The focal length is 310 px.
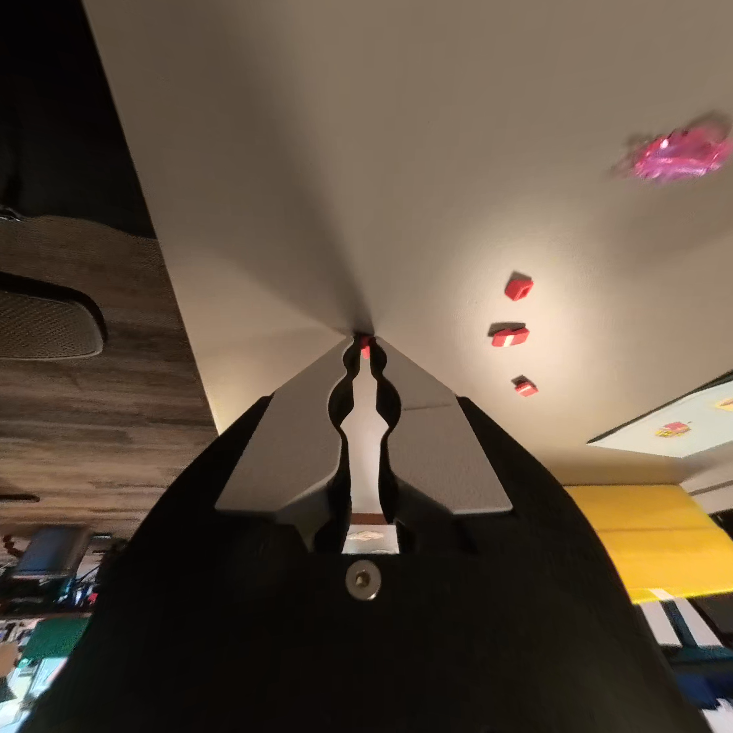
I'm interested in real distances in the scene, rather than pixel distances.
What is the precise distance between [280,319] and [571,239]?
0.124 metres

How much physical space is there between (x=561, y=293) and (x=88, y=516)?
12.824 ft

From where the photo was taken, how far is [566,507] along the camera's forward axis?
6.5 centimetres

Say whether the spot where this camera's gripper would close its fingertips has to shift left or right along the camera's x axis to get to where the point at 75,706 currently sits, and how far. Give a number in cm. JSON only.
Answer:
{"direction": "left", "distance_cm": 3.8}

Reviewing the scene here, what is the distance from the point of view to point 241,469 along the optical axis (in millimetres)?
73

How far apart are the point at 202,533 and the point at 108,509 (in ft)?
11.661

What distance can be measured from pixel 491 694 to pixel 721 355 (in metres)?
0.237

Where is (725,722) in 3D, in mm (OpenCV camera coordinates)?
(3776, 3744, 3231)

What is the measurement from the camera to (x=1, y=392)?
1.272 m

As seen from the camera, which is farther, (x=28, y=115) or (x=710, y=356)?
(x=710, y=356)

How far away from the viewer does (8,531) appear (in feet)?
9.805

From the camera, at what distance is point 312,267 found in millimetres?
123

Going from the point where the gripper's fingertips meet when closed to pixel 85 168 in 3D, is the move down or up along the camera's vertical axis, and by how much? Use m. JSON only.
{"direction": "up", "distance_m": 0.092}

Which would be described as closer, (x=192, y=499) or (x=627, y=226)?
(x=192, y=499)

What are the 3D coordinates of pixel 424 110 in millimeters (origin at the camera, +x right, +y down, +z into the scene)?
(16, -71, 85)

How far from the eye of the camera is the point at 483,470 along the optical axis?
7.3 centimetres

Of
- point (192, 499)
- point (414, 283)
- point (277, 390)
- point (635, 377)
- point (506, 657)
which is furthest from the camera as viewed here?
point (635, 377)

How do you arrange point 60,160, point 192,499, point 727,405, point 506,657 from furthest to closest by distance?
point 727,405 → point 60,160 → point 192,499 → point 506,657

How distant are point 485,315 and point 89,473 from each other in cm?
268.7

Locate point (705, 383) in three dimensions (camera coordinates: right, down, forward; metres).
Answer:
(0.219, 0.011, 0.199)

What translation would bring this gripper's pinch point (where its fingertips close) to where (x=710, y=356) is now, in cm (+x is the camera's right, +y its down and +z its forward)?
(19.7, 0.8, 2.2)

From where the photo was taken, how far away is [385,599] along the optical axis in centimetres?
4.8

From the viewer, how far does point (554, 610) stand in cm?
4.7

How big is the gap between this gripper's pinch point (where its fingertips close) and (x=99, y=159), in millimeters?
168

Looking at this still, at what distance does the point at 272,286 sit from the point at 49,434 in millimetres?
2153

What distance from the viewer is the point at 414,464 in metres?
0.075
